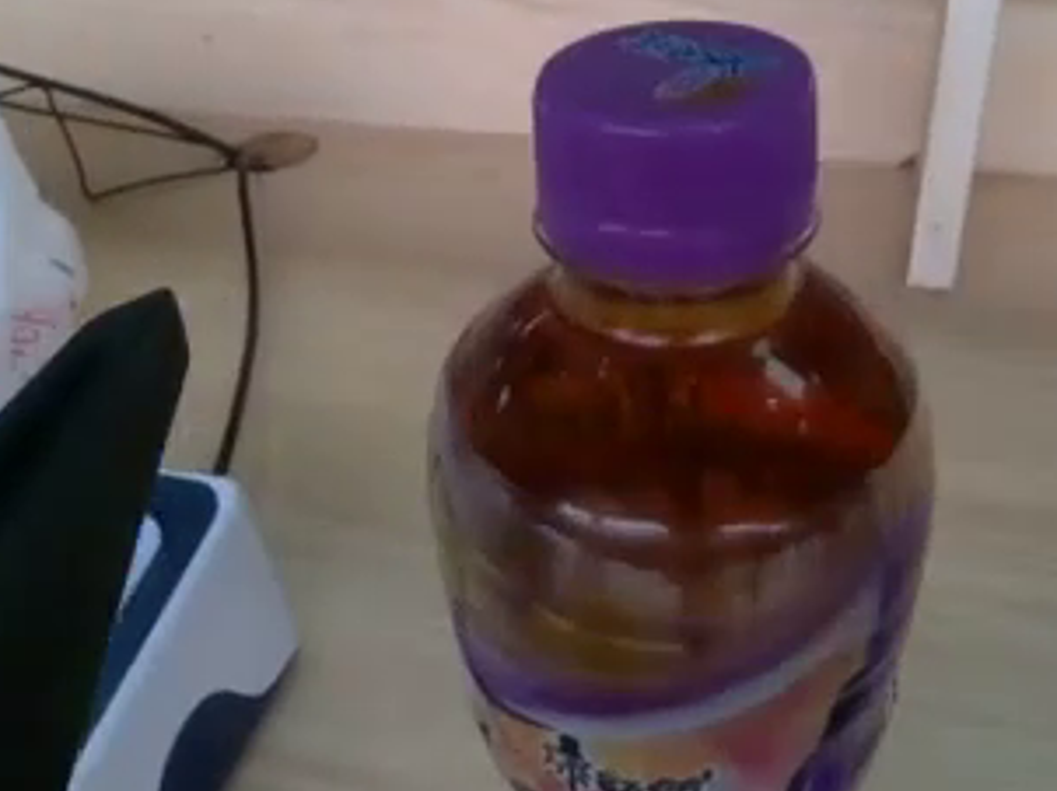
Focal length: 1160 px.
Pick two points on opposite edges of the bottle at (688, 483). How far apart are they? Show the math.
Actual size: about 5.6 cm
Edges: (432, 483), (929, 483)
Size in the image = 929 - 432 = 497 px
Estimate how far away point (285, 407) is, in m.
0.44
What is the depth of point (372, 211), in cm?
55.9
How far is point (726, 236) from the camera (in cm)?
10.4
